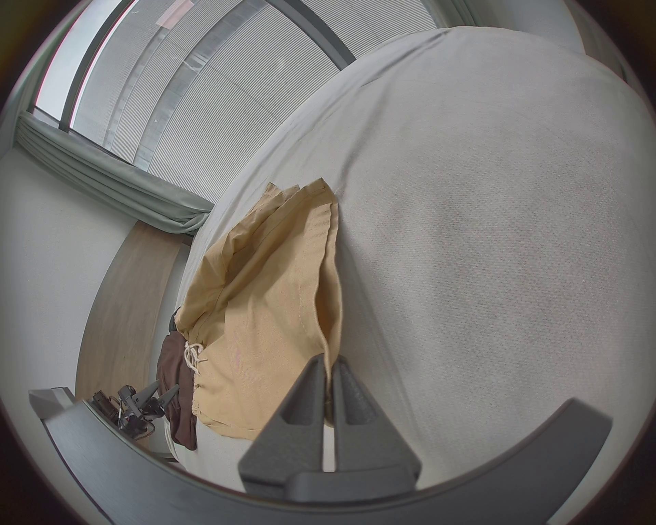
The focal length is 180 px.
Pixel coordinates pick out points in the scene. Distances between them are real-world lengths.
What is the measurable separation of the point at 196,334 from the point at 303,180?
37.6 centimetres

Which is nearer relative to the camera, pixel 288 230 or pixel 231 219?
pixel 288 230

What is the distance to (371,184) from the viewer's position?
169mm

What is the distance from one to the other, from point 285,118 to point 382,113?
1044 millimetres

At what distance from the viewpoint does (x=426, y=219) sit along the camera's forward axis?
119 millimetres

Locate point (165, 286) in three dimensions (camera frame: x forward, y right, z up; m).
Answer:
(0.865, -1.016, -0.145)

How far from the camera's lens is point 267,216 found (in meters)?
0.198

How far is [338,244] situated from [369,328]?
8.2 centimetres

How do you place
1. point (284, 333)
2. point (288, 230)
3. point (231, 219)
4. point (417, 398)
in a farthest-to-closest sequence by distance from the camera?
point (231, 219), point (288, 230), point (284, 333), point (417, 398)

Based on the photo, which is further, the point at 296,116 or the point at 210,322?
the point at 296,116

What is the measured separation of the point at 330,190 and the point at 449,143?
0.130 metres

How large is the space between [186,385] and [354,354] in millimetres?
490

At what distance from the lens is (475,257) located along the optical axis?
3.51 inches

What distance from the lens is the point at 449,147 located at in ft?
0.402

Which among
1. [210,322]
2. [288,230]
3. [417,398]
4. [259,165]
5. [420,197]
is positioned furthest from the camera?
[259,165]

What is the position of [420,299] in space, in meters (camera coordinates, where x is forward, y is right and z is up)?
(0.105, 0.060, -0.023)

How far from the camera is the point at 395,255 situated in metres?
0.128

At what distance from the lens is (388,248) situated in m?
0.134

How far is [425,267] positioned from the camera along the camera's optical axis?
0.110 m

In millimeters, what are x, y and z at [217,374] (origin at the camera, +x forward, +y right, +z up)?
(240, -187, -188)

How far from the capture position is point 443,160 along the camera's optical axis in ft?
0.402

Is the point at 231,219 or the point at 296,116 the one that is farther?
the point at 296,116

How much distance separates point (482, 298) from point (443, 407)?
2.60 inches
